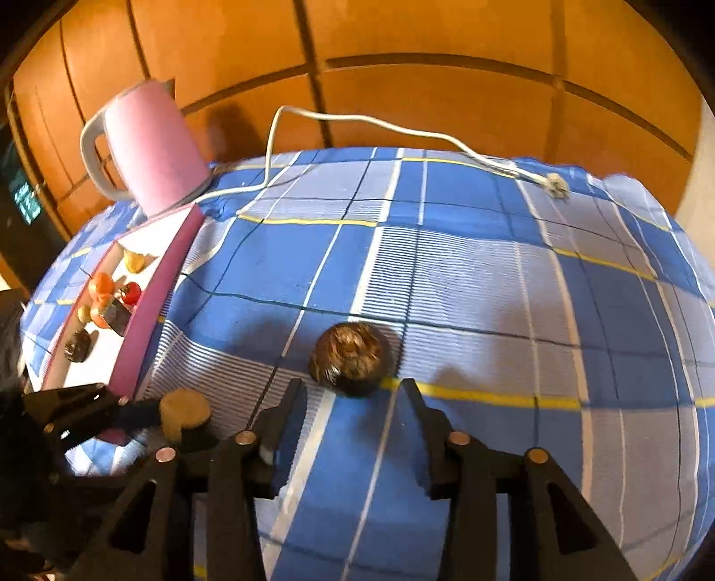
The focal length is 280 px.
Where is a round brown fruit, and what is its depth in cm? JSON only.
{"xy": [351, 358], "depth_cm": 15.0}
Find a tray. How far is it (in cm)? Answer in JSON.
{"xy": [152, 304], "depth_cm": 20.8}
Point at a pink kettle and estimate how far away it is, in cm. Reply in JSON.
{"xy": [152, 148], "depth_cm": 27.4}
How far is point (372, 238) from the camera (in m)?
0.246
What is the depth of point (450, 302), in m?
0.194
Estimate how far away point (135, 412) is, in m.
0.122
